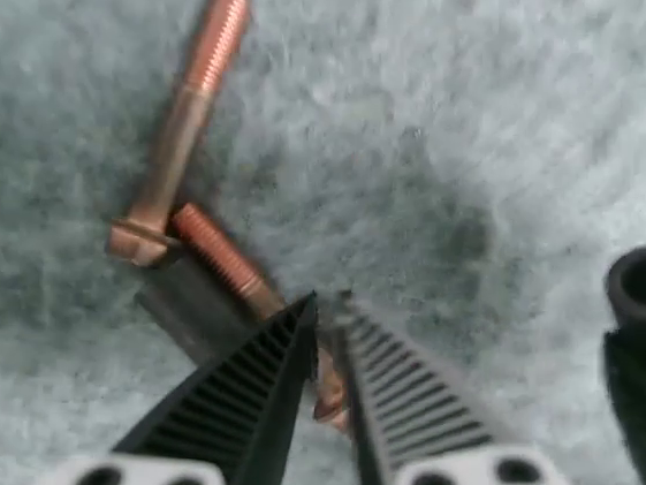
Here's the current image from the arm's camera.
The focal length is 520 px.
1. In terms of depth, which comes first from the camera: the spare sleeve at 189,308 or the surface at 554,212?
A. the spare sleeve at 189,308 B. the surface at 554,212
A.
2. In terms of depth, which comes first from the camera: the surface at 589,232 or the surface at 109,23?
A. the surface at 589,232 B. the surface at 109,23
B.
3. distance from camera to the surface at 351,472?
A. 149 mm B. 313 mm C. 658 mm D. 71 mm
A.
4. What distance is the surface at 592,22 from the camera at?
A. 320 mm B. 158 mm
B.
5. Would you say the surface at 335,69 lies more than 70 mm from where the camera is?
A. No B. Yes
B.
